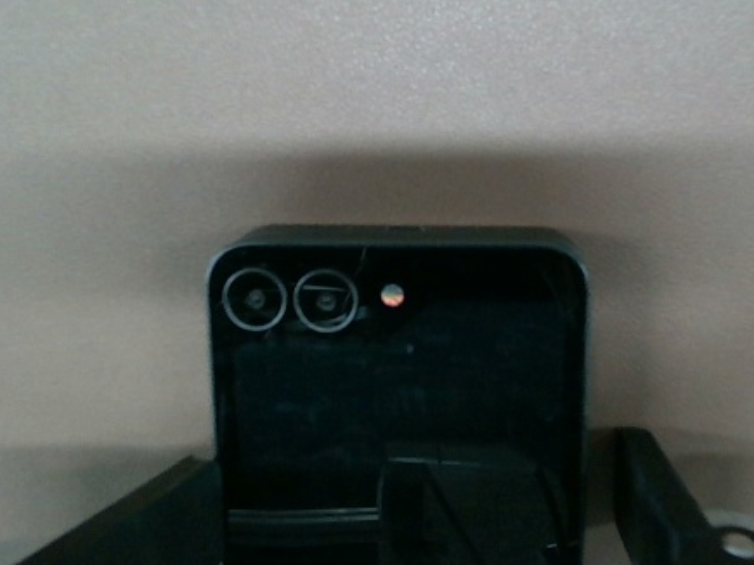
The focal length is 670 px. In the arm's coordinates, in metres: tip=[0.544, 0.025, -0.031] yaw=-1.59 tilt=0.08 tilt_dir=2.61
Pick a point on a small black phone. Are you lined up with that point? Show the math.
Small black phone: pixel (401, 423)
Going straight down, the gripper lands at: (415, 441)
Offset right in the image ≈ 0.002 m
Offset up in the image ≈ 0.024 m
Image right, in the arm's axes = (cos(yaw), sin(yaw)) = (cos(-1.59), sin(-1.59)) = (-0.019, -1.000)
Image up, in the arm's axes = (-sin(yaw), cos(yaw)) = (1.000, -0.019)
Move = offset right × image right + offset up × image up = 0.002 × (-0.019, -1.000) + 0.024 × (1.000, -0.019) = (0.024, -0.002) m
Goal = tip + move = (0.544, 0.025) + (0.024, -0.002) = (0.568, 0.023) m
Length of the move = √(0.024² + (-0.002)²) = 0.024 m
Lined up (within 0.02 m)? 0.024 ≥ 0.02, so no
